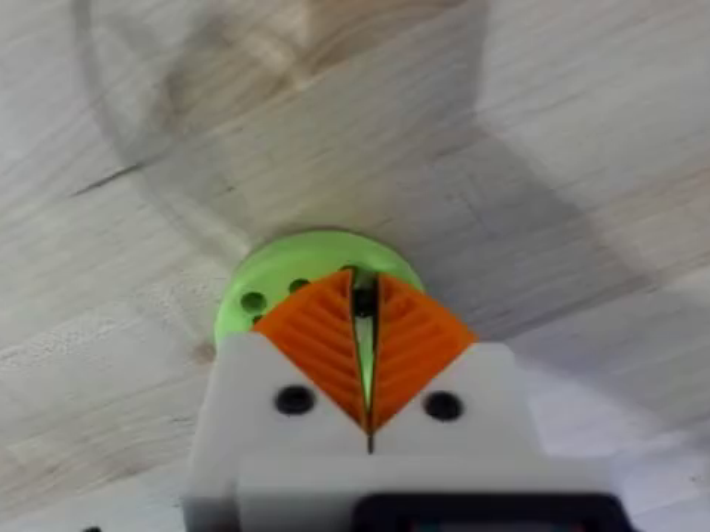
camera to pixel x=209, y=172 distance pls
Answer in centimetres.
20.3
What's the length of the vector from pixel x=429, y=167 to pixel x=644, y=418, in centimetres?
17.2
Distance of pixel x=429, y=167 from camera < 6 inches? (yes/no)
No.
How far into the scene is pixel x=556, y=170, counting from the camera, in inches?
8.0
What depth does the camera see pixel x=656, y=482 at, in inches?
11.4
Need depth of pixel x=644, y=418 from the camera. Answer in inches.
10.5
